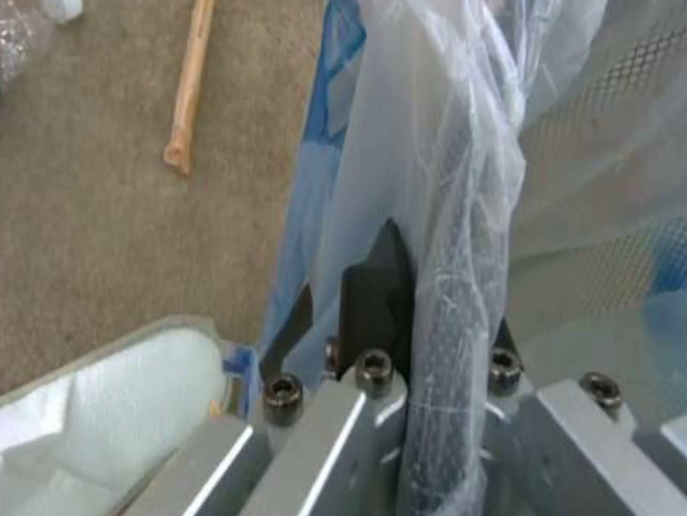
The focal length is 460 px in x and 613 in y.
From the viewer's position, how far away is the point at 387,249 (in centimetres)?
12.2

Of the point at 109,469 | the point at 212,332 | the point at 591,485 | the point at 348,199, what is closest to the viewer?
the point at 591,485

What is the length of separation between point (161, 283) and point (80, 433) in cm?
10.4

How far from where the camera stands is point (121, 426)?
13.25 inches

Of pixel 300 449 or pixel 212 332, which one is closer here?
pixel 300 449

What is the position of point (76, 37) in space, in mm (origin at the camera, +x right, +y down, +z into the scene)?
(-222, -137, 390)

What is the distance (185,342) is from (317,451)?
1.045 feet

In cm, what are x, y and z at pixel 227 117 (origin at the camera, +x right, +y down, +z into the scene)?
(-11.0, -10.0, 44.2)

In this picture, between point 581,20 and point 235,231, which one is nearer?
point 581,20

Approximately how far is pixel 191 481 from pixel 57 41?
15.90 inches

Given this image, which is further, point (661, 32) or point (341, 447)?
point (661, 32)

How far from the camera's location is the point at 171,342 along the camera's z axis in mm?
365

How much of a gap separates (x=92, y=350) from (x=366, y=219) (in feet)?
0.971

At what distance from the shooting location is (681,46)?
159 mm

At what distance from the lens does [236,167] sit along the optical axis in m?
0.437

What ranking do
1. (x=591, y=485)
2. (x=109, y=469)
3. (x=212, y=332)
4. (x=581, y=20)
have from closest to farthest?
(x=591, y=485) → (x=581, y=20) → (x=109, y=469) → (x=212, y=332)

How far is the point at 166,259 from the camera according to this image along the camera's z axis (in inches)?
15.44

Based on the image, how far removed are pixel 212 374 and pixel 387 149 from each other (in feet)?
0.944

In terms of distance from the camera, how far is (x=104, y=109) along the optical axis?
1.281 ft

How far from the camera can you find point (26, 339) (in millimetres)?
337

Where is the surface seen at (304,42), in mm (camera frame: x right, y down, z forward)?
(-42, -175, 500)

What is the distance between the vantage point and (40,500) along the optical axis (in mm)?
302

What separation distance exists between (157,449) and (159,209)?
148 mm
